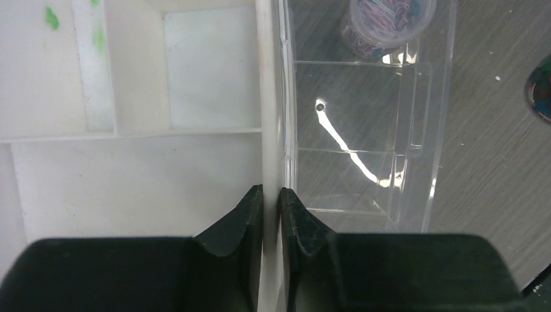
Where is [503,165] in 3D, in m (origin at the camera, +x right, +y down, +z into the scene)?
(0.266, 0.010, 0.324)

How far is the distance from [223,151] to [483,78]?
308mm

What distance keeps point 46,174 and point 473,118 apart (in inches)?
16.44

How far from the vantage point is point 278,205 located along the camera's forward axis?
5.46 inches

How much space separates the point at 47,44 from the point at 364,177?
0.328 meters

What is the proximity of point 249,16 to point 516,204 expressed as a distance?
1.200 ft

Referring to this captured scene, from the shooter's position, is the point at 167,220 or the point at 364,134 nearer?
the point at 167,220

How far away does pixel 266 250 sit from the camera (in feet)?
0.445

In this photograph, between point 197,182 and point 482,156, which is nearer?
point 197,182

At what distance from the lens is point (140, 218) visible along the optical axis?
20.2cm

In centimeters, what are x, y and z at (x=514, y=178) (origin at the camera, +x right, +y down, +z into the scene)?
(28.0, 2.6, 32.5)

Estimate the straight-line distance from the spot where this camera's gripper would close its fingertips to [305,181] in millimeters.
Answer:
211

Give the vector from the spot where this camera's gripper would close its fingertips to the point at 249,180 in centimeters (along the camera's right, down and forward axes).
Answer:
(-1.4, -0.2, 4.3)

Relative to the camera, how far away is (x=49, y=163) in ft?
0.667

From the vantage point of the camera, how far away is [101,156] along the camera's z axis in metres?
0.199

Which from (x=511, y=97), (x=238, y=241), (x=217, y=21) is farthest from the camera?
(x=511, y=97)

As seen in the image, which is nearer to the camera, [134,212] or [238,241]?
[238,241]

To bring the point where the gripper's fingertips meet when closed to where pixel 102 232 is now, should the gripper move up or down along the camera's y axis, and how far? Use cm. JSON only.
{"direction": "down", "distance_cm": 3.8}

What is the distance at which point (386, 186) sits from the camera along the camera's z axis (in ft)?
1.129

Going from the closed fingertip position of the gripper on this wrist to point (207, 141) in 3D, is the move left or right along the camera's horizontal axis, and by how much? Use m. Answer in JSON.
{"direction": "left", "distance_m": 0.044}

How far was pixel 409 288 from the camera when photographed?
0.030 meters

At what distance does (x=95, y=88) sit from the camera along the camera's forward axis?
201 millimetres

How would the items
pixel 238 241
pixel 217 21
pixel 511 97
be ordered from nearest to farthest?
pixel 238 241 → pixel 217 21 → pixel 511 97

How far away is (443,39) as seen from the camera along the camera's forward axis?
313mm

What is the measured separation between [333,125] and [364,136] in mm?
39

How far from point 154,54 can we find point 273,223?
0.148 metres

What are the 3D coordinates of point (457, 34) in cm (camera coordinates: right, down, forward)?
(20.4, -13.6, 31.0)
